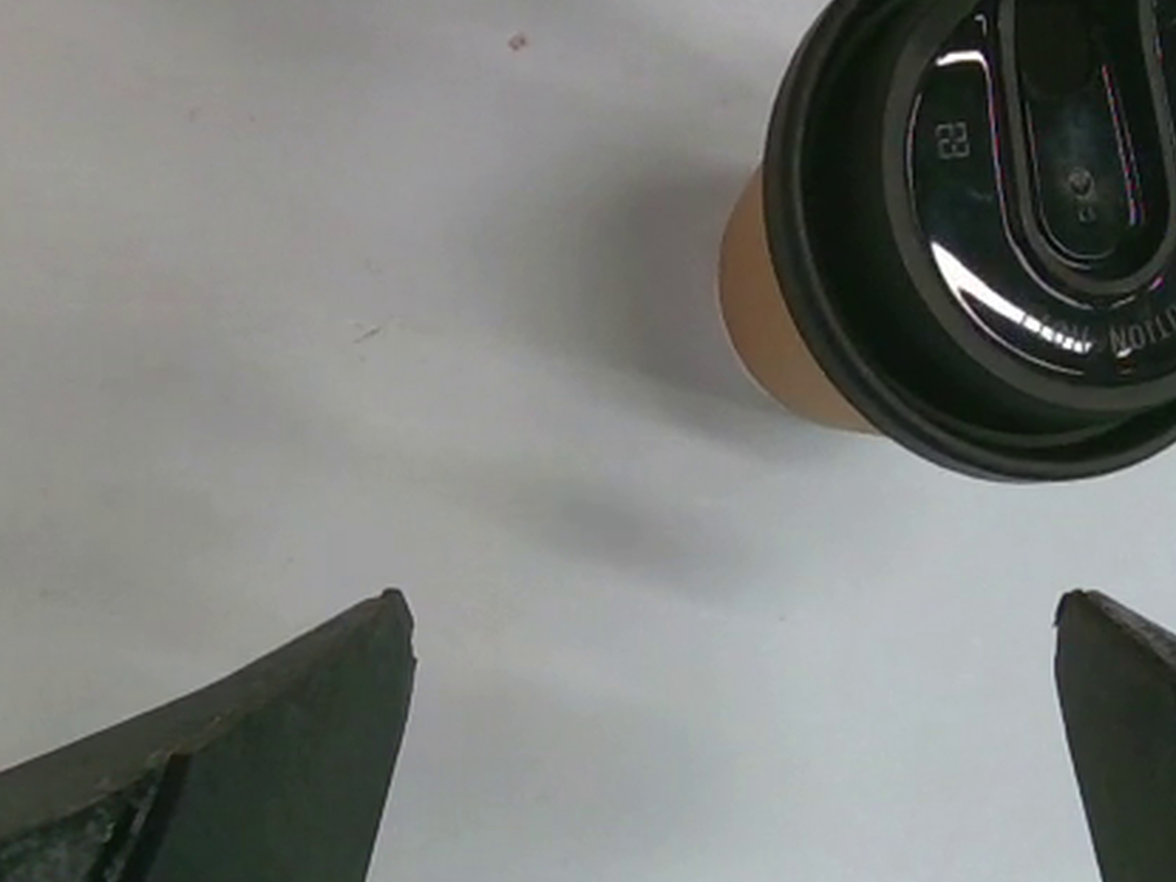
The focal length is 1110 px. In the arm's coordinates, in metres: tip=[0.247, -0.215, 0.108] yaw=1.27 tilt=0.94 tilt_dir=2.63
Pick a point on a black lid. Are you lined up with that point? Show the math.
Black lid: at (1032, 185)
Spot straight below the gripper: (616, 588)
Error right in the image ≈ 0.047 m
Error up in the image ≈ 0.064 m
Image right, in the arm's axes = (cos(yaw), sin(yaw)) = (cos(1.27), sin(1.27)) = (0.296, 0.955)
Image up, in the arm's axes = (-sin(yaw), cos(yaw)) = (-0.955, 0.296)
Move = error right * image right + error up * image up = 0.047 * (0.296, 0.955) + 0.064 * (-0.955, 0.296) = (-0.047, 0.064) m
Goal = tip + move = (0.247, -0.215) + (-0.047, 0.064) = (0.200, -0.151) m
Distance to move = sqrt((-0.047)^2 + 0.064^2) = 0.079 m
Lined up (within 0.02 m)? 0.079 >= 0.02, so no
